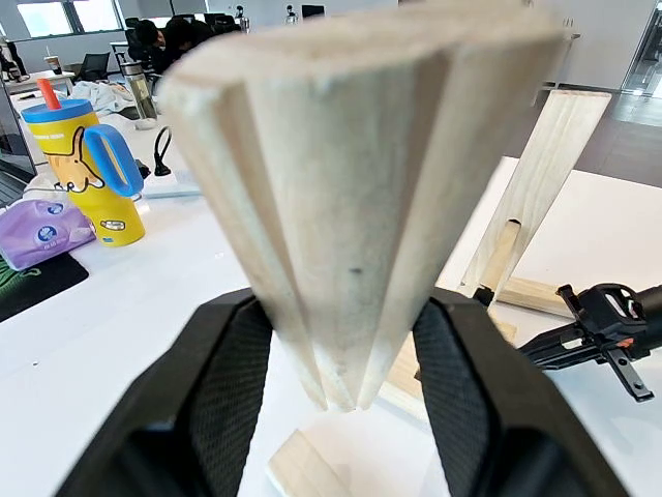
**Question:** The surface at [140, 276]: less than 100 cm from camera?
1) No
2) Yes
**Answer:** 2) Yes

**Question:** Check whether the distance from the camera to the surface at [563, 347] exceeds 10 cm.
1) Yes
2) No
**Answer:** 1) Yes

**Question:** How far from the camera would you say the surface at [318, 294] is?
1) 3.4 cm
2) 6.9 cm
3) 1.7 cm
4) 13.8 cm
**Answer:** 2) 6.9 cm

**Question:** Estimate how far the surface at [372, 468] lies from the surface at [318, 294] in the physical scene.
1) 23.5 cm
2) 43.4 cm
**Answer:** 1) 23.5 cm

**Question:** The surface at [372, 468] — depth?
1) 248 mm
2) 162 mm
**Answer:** 1) 248 mm

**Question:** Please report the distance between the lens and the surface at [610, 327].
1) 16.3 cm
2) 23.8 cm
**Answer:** 2) 23.8 cm

